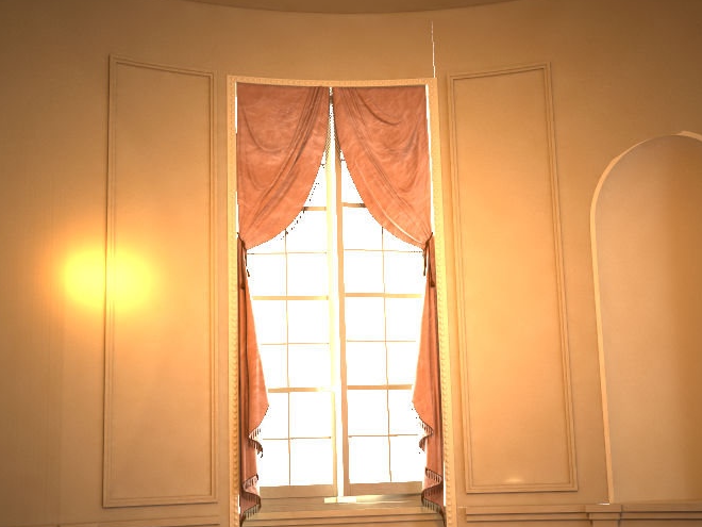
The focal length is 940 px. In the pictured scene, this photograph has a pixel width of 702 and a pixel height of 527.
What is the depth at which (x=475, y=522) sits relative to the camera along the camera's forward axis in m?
5.87

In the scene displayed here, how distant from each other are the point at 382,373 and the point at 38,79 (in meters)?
2.83

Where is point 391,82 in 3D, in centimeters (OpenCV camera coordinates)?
(28, -124, 653)

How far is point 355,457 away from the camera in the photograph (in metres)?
6.11

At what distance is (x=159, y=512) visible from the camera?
565 centimetres

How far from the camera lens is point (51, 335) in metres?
5.55

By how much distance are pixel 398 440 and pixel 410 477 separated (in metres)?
0.26

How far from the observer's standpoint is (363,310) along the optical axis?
633cm

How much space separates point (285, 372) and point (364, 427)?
0.64 meters

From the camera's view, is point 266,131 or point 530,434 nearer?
point 530,434

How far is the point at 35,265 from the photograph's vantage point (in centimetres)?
557

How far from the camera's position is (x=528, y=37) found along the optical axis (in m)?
6.43

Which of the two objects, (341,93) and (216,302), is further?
(341,93)

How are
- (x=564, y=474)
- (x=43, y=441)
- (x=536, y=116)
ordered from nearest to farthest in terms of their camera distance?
(x=43, y=441), (x=564, y=474), (x=536, y=116)

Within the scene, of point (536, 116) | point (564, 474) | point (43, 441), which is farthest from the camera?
point (536, 116)

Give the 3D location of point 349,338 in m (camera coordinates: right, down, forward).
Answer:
(-0.01, 0.50, 6.27)

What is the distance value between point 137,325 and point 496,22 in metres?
3.14

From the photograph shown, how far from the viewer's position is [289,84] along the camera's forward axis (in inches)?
255

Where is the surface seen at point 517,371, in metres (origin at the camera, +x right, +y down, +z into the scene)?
(1.07, 0.69, 6.01)

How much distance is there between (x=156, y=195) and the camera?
6.06 m

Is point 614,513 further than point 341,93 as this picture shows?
No

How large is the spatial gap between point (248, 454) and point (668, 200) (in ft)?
10.5

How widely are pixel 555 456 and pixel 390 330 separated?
137 cm
